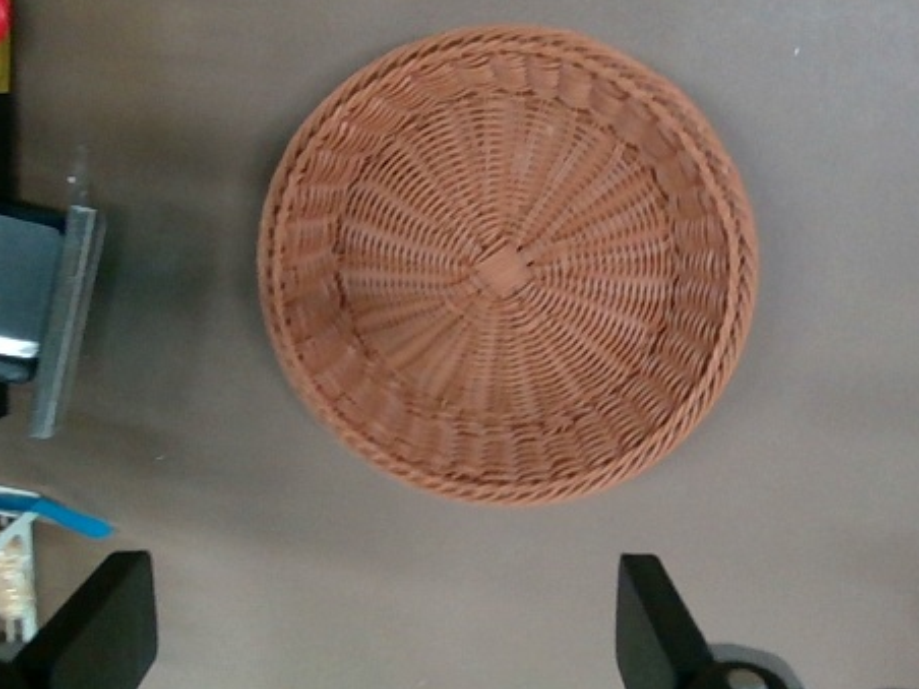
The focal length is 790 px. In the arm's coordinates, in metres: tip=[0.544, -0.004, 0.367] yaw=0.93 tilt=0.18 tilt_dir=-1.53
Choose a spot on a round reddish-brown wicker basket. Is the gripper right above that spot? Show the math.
Round reddish-brown wicker basket: at (511, 242)
Going straight down, the gripper lands at: (505, 242)
Offset right in the picture ≈ 0.004 m
Offset up in the picture ≈ 0.000 m
Picture right, in the arm's axes = (cos(yaw), sin(yaw)) = (cos(0.93), sin(0.93)) = (0.598, 0.802)
Picture up, in the arm's axes = (-sin(yaw), cos(yaw)) = (-0.802, 0.598)
Move = offset right × picture right + offset up × picture up = 0.004 × (0.598, 0.802) + 0.000 × (-0.802, 0.598) = (0.002, 0.003) m
New position = tip + move = (0.544, -0.004) + (0.002, 0.003) = (0.546, -0.001) m
Distance to move = √(0.002² + 0.003²) = 0.004 m
Lined up (within 0.02 m)? 0.004 < 0.02, so yes
